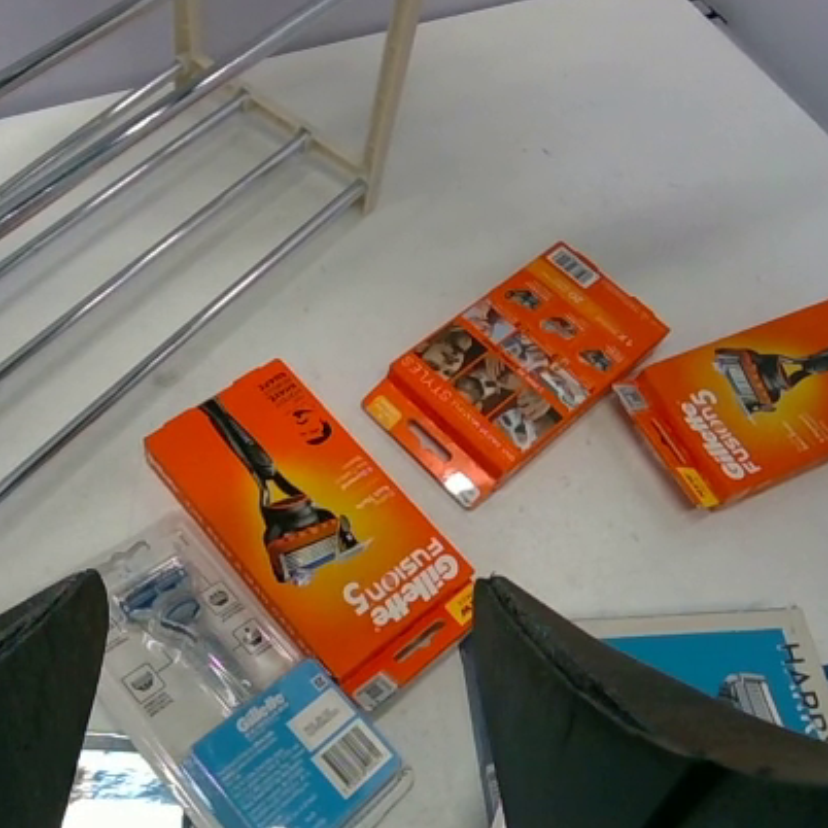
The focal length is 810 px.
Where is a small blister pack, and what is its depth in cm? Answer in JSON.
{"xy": [274, 765], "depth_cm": 37.7}
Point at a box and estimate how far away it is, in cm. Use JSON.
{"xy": [503, 377], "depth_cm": 50.2}
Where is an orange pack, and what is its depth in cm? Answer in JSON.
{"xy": [345, 559], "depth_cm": 43.9}
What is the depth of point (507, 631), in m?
0.125
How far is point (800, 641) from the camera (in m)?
0.436
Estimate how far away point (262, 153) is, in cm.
60.4
